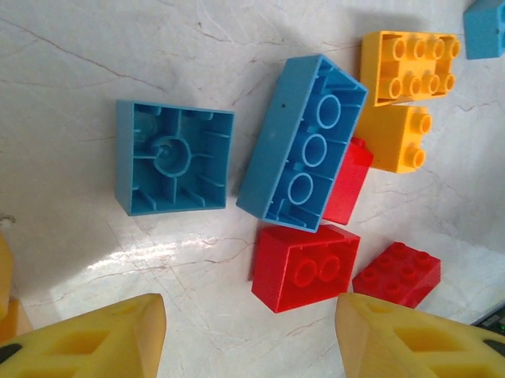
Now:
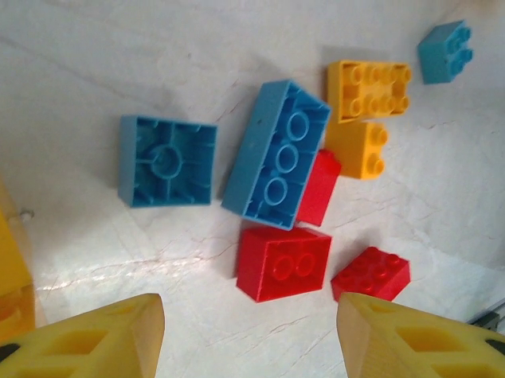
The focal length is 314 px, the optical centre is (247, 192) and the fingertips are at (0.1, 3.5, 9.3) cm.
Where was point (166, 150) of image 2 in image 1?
[171, 141]
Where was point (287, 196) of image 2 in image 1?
[313, 193]
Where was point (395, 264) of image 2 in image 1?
[425, 263]
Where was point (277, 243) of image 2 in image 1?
[300, 247]
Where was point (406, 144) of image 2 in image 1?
[441, 129]
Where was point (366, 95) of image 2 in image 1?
[405, 73]
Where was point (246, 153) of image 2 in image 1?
[267, 144]
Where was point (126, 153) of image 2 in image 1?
[122, 148]
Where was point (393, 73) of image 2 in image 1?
[439, 46]
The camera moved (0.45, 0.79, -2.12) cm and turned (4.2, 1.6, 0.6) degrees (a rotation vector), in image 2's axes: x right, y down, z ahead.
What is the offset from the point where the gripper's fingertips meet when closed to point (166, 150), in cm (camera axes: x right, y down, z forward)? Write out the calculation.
In image 1: (171, 141)
Lens distortion: small
Corrected for the turn = (171, 141) rotated by (-4.2, -1.6, -0.6) degrees = (162, 165)
Parallax in y = 165 - 150 = 15 px
Pixels from centre = 165 - 192 = -27 px
Depth = (focal length × move down - pixels from centre × move ahead) / parallax = (314 × 0.79 - (-27) × (-2.12)) / 15 = (248.06 - 57.24) / 15 = 190.82 / 15 = 12.7 cm
Right of the camera = (x - centre x) × depth / focal length = (166 - 247) × 12.7 / 314 = -3.3 cm
Down from the camera = (y - centre y) × depth / focal length = (150 - 192) × 12.7 / 314 = -1.7 cm
From the fingertips = (right, down, depth) - fingertips = (-3.3, -1.7, 12.7) - (0.1, 3.5, 9.3) = (-3.4, -5.2, 3.4) cm
Between the fingers? no
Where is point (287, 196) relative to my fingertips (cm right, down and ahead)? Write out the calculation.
In image 1: (313, 193)
Lens distortion: small
Corrected for the turn = (313, 193) rotated by (-4.2, -1.6, -0.6) degrees = (304, 215)
Parallax in y = 215 - 196 = 19 px
Pixels from centre = 215 - 192 = 23 px
Depth = (focal length × move down - pixels from centre × move ahead) / parallax = (314 × 0.79 - 23 × (-2.12)) / 19 = (248.06 - (-48.76)) / 19 = 296.82 / 19 = 15.6 cm
Right of the camera = (x - centre x) × depth / focal length = (287 - 247) × 15.6 / 314 = 2.0 cm
Down from the camera = (y - centre y) × depth / focal length = (196 - 192) × 15.6 / 314 = 0.2 cm
From the fingertips = (right, down, depth) - fingertips = (2.0, 0.2, 15.6) - (0.1, 3.5, 9.3) = (1.9, -3.3, 6.3) cm
Between the fingers? no
